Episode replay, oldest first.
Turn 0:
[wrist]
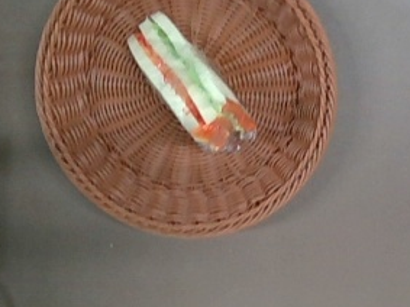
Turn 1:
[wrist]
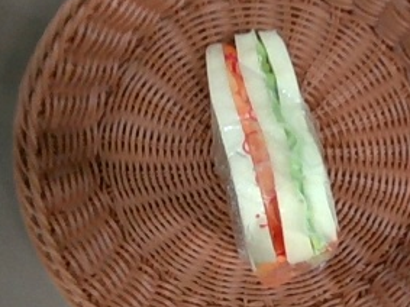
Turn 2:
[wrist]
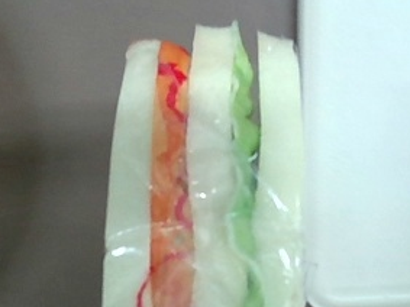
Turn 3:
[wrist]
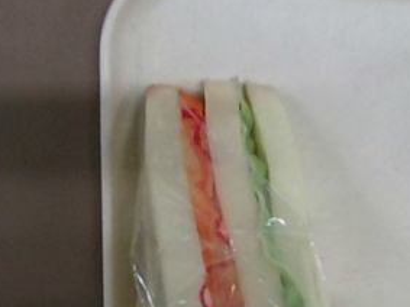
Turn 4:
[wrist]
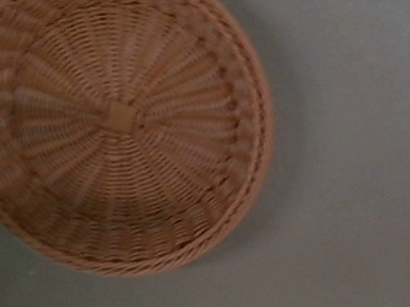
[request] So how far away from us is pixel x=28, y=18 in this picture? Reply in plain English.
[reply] Somewhere near 543 mm.
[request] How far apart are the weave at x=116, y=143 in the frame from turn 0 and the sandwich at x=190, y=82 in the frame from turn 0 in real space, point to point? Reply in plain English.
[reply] It's about 151 mm.
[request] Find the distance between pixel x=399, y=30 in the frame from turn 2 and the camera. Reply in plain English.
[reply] It's about 356 mm away.
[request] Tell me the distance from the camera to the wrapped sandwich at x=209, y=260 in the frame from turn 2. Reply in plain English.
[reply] The depth is 109 mm.
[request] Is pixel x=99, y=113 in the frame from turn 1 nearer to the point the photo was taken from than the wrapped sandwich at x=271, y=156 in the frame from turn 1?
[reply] nope
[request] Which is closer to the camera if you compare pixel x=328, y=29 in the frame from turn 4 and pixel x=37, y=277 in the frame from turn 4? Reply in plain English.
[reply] Pixel x=328, y=29 in the frame from turn 4, by the look of it.
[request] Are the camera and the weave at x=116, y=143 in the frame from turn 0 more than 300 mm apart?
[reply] yep
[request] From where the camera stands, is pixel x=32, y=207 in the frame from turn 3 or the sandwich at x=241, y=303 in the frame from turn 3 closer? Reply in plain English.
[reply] That's the sandwich at x=241, y=303 in the frame from turn 3.
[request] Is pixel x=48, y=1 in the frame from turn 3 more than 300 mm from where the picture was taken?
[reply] nope
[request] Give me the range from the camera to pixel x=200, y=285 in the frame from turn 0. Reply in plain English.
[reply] That's 658 mm.
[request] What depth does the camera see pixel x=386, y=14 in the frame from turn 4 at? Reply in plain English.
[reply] I'd estimate 526 mm.
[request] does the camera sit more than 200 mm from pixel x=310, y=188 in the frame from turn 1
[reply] yep
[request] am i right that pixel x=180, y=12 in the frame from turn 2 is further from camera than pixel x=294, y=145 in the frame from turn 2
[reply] yep
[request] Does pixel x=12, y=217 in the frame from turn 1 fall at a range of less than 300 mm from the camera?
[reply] nope
